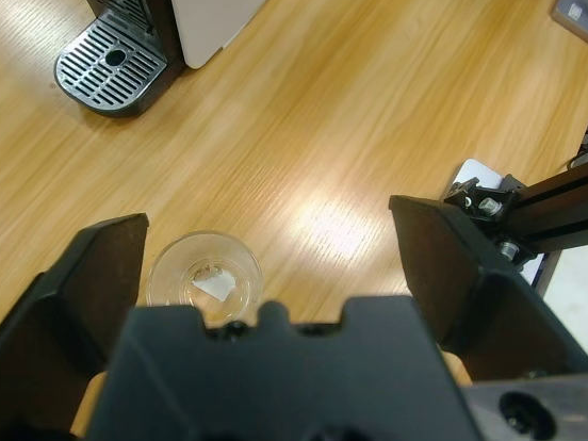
Width-wise, the perforated metal drip tray comes in at 84mm.
The camera sees the perforated metal drip tray at a depth of 283mm.
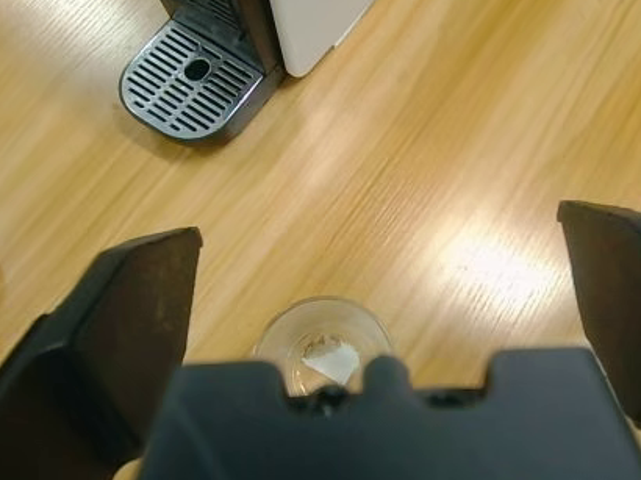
The camera sees the perforated metal drip tray at a depth of 324mm.
